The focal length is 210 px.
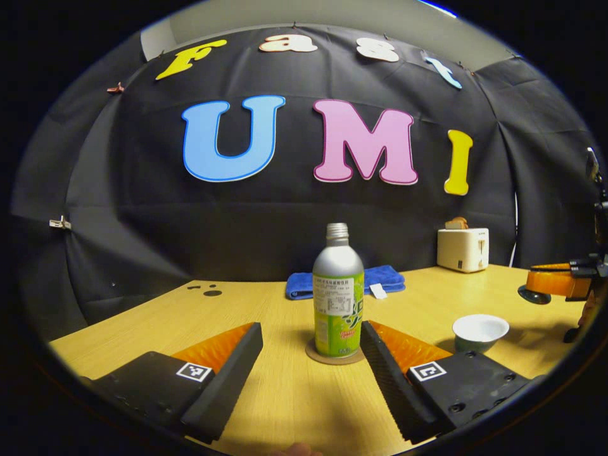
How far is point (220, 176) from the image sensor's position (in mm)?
503

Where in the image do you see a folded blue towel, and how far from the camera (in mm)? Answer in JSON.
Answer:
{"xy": [387, 280], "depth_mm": 497}

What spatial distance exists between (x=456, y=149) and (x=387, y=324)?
0.761 m

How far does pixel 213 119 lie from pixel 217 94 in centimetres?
11.6

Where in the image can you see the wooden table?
(286, 392)

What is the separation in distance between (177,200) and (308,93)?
0.534 meters

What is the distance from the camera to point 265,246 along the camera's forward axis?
0.568 m

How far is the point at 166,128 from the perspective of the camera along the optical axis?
1.478 ft

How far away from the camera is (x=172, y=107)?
1.441 ft

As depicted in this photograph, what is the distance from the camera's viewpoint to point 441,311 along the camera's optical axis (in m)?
0.294

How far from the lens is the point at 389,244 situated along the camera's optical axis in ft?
2.020

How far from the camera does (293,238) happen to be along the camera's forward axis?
56.9 cm

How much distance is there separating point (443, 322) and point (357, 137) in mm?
563

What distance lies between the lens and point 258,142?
19.53 inches

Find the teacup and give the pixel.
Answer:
[479,332]

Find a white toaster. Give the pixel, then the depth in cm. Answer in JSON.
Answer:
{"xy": [463, 249], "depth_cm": 54.4}

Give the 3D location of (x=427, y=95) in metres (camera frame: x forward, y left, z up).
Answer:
(0.538, -0.497, 0.625)

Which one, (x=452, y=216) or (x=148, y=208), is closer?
(x=148, y=208)

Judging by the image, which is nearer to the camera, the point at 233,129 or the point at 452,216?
the point at 233,129

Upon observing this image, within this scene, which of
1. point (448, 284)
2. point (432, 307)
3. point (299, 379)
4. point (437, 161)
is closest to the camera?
point (299, 379)

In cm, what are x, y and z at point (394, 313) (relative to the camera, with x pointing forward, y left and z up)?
(33.3, -17.5, -18.8)

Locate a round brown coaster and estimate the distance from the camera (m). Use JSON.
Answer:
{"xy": [334, 358], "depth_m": 0.199}
